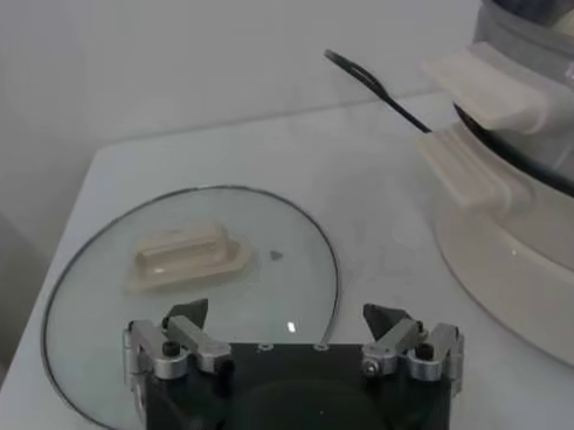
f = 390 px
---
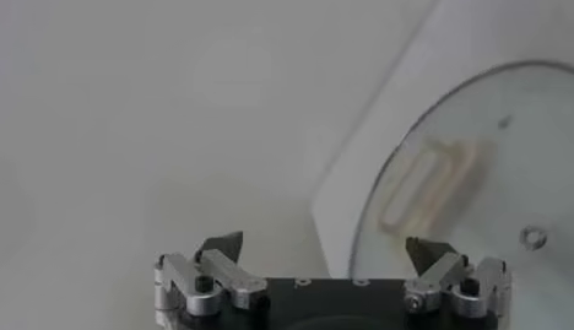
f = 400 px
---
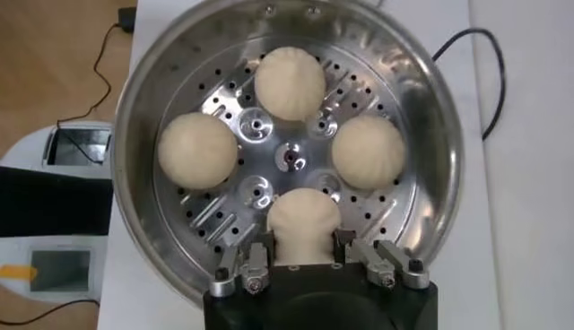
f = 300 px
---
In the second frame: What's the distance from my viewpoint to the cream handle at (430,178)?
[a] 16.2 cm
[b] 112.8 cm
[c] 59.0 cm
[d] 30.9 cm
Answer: d
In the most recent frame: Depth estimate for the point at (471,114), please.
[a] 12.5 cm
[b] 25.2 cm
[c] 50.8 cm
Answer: c
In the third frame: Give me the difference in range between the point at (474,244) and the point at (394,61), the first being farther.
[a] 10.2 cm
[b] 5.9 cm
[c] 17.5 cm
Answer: c
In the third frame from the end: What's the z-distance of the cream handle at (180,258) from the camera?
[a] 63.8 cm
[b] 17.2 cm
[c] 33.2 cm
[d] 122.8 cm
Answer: c
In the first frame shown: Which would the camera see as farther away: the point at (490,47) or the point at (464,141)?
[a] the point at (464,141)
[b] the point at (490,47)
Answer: a
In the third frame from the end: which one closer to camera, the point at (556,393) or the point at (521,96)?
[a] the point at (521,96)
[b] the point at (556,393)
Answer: a
